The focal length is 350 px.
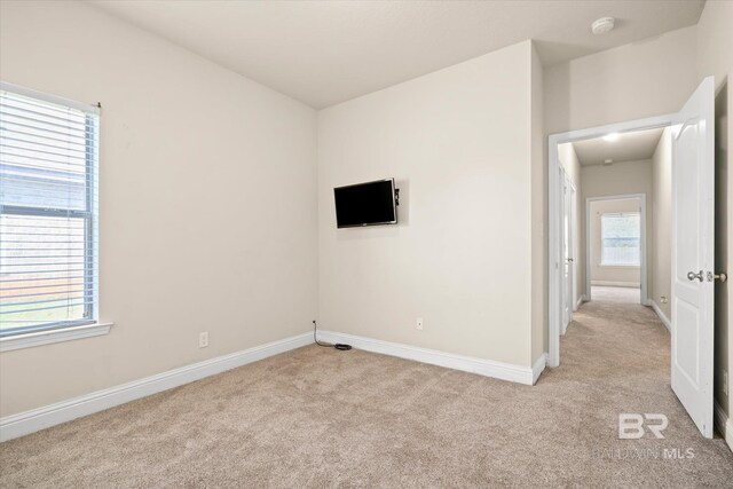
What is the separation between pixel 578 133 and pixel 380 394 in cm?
287

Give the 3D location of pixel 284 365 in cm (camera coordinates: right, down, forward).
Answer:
(-79, 117, 341)

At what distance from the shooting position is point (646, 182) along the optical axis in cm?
718

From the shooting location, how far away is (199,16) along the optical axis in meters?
2.60

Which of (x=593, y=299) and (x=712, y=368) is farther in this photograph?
(x=593, y=299)

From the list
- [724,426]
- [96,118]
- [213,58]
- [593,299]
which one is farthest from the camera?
[593,299]

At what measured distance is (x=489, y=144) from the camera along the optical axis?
10.3 ft

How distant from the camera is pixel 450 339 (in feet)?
11.1

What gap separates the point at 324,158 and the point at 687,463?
3.95 m

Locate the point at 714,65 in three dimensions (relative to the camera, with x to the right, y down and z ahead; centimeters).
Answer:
(226, -116, 231)

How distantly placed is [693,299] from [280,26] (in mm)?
3462

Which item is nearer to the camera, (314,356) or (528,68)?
(528,68)

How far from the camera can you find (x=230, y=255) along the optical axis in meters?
3.36

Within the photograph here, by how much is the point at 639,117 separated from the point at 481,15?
1.58m

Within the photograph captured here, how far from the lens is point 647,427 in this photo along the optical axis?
7.29 ft

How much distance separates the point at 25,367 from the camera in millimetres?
2182

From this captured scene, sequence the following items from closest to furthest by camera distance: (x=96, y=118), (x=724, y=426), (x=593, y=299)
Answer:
(x=724, y=426)
(x=96, y=118)
(x=593, y=299)

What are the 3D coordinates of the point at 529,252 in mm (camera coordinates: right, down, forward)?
(1348, 66, 2932)

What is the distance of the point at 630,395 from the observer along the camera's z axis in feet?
8.85

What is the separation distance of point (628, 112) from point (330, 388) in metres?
3.37

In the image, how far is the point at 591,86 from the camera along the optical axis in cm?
316

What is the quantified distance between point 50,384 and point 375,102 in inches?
143

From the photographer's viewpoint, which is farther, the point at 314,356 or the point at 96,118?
the point at 314,356
